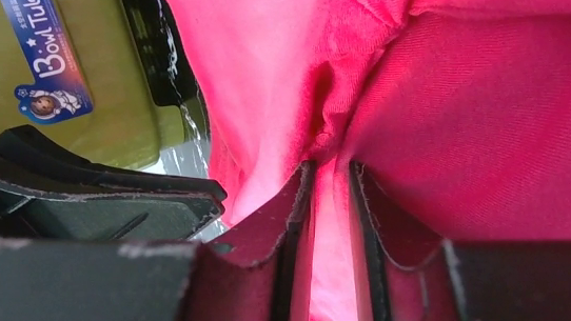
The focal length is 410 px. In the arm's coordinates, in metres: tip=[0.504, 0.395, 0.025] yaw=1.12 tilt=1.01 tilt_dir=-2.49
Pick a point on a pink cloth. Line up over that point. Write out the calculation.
Pink cloth: pixel (448, 23)
Where the gripper would land: (335, 169)
Gap right in the image: about 0.041 m
Gap up in the image: about 0.061 m
Image right, in the arm's axes = (cos(yaw), sin(yaw)) = (cos(1.12), sin(1.12)) = (0.436, 0.900)
Image up, in the arm's axes = (-sin(yaw), cos(yaw)) = (-0.900, 0.436)
Move = gap right * image right + gap up * image up = 0.041 * (0.436, 0.900) + 0.061 * (-0.900, 0.436) = (-0.037, 0.063) m
New position = tip + move = (0.504, 0.395) + (-0.037, 0.063) = (0.467, 0.458) m
Distance to move = sqrt((-0.037)^2 + 0.063^2) = 0.073 m
Lined up before the move (within 0.02 m)? 0.073 >= 0.02, so no
